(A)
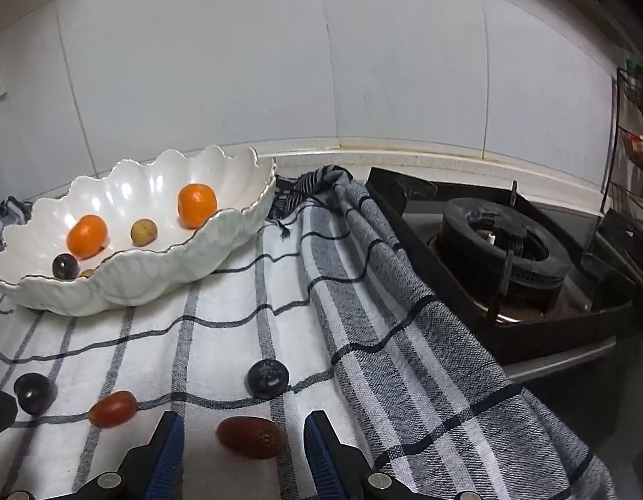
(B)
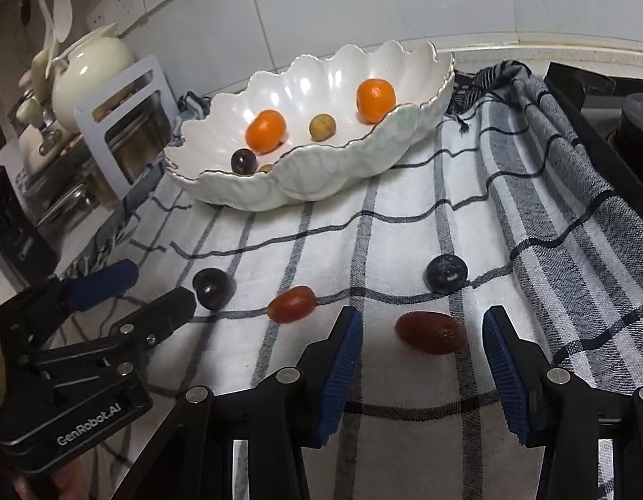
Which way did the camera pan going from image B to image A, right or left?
Right
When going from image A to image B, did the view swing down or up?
Down
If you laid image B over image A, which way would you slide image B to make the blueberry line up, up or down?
Down
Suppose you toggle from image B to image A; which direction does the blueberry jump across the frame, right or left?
Left
